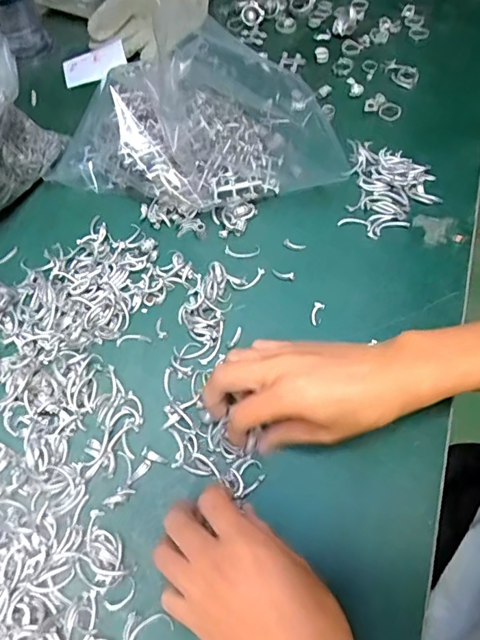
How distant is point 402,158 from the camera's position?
471 millimetres

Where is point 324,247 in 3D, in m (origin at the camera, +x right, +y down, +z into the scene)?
(0.074, -0.064, 0.431)

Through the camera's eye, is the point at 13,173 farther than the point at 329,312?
Yes

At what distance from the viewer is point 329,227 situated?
17.39 inches

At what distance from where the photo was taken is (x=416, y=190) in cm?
45.5

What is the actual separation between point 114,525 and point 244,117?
0.372 metres

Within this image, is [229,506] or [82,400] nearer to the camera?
[229,506]

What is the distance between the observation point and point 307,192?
1.504ft

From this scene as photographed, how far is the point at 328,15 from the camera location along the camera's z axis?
1.983ft

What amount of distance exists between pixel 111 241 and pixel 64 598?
28.3 centimetres

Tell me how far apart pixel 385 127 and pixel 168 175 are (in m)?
0.228

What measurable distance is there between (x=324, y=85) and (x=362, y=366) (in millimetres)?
355

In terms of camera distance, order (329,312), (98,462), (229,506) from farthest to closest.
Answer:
1. (329,312)
2. (98,462)
3. (229,506)

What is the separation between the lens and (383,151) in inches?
18.79

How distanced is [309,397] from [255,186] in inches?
9.47

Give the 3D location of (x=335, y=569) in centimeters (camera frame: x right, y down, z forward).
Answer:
(6.1, 16.1, 31.4)

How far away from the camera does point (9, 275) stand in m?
0.436

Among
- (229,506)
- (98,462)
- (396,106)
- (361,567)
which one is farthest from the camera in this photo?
(396,106)

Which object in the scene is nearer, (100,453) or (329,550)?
(329,550)

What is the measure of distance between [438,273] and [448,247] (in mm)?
32

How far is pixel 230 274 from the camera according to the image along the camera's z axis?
421mm

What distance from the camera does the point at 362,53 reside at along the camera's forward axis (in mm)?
557

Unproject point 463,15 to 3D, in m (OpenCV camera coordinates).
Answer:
(0.265, -0.361, 0.578)
